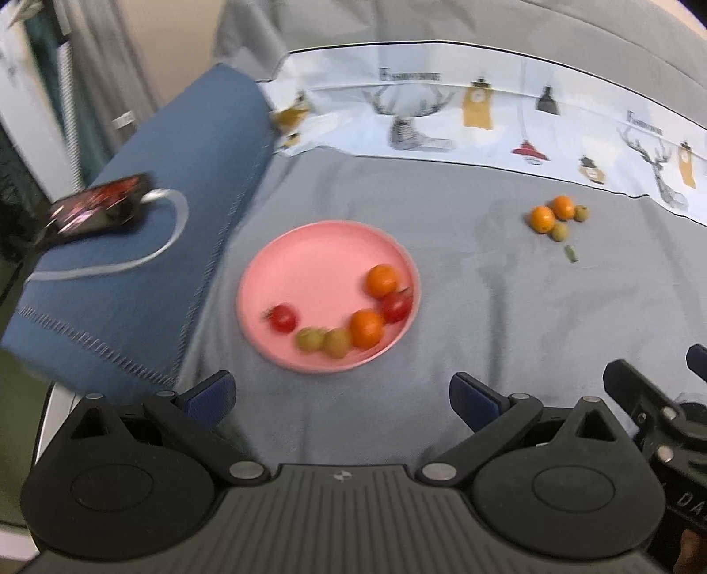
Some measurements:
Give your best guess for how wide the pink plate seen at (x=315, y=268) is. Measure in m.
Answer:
0.202 meters
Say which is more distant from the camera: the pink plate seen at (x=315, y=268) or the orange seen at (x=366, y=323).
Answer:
the pink plate
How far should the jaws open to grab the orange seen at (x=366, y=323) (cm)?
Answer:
3.3 centimeters
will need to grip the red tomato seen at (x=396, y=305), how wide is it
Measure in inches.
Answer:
1.4 inches
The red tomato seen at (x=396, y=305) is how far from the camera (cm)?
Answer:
33.4 centimeters
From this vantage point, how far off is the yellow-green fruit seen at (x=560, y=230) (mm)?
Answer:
391 millimeters
